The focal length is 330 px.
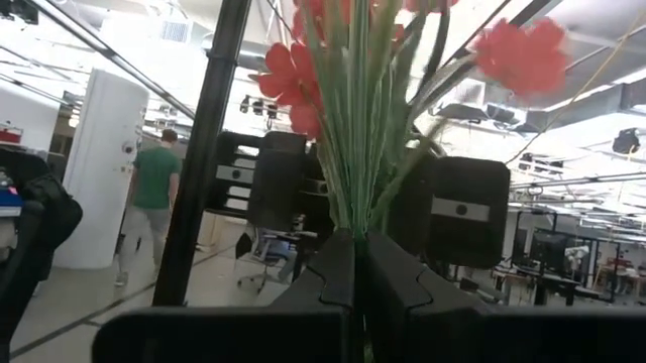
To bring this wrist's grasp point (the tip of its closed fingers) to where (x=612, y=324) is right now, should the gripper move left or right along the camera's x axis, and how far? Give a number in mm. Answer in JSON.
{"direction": "right", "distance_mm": 21}

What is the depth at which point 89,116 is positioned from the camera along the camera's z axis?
11.666 feet

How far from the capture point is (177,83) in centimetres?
392.3

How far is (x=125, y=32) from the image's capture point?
11.473 feet

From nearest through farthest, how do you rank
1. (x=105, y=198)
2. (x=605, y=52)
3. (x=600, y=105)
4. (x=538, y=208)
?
(x=605, y=52)
(x=600, y=105)
(x=105, y=198)
(x=538, y=208)

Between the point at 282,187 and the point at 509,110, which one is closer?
the point at 282,187

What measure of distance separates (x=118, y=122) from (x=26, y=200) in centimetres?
390.5

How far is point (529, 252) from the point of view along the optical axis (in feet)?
13.913

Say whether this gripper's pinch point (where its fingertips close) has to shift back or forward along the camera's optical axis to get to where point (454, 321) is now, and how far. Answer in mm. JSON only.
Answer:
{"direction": "back", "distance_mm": 66}

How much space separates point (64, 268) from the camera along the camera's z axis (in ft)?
11.697

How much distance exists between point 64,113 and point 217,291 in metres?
2.965

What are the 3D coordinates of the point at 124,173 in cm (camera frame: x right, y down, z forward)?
(-241.9, -10.9, 395.1)

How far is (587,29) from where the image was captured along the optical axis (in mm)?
2723

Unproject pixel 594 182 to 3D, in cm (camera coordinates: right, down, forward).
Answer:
(348.1, -1.1, 417.4)

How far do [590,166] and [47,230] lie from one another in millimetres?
5415

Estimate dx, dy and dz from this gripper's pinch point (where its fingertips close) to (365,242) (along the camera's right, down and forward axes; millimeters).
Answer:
(1, -2, -17)

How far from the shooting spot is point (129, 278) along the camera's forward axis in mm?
3709

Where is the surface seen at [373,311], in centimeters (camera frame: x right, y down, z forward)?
(1.3, 3.2, 8.1)

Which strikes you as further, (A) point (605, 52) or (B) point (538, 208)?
(B) point (538, 208)

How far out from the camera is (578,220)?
4.253 metres

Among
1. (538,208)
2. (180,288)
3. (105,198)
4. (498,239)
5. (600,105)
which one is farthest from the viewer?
(538,208)

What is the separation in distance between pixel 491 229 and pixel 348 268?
0.133 meters

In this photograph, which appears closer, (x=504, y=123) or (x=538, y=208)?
(x=504, y=123)

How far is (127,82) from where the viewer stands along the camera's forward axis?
12.625 ft

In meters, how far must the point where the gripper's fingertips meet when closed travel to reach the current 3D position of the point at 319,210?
0.096

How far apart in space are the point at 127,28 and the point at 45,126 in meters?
1.772

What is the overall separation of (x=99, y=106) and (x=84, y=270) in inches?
73.67
